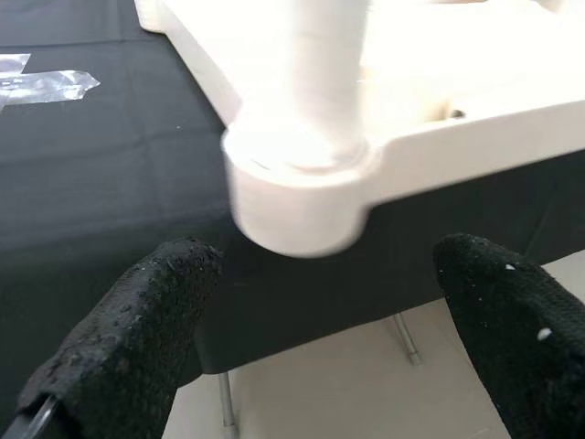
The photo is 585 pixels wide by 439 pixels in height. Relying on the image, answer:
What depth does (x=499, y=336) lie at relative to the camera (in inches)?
2.81

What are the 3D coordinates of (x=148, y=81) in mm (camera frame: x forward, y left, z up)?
(266, 107, 100)

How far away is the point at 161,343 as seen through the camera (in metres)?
0.067

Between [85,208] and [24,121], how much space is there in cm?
9.7

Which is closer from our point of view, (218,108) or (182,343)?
(182,343)

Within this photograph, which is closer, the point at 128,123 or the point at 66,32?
the point at 128,123

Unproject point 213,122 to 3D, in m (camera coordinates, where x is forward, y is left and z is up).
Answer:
(0.227, 0.051, 0.060)

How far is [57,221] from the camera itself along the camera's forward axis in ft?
0.510

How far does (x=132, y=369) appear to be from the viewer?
5.9 cm

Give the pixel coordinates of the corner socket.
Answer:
[293, 197]

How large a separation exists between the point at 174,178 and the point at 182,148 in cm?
2.8

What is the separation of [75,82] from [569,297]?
29.7cm

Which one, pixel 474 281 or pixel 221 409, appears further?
pixel 221 409

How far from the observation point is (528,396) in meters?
0.064

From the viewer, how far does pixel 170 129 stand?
21.6cm

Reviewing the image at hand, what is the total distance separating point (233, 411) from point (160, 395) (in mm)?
816

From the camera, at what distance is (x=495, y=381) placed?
2.86 inches

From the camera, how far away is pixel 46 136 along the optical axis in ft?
0.661
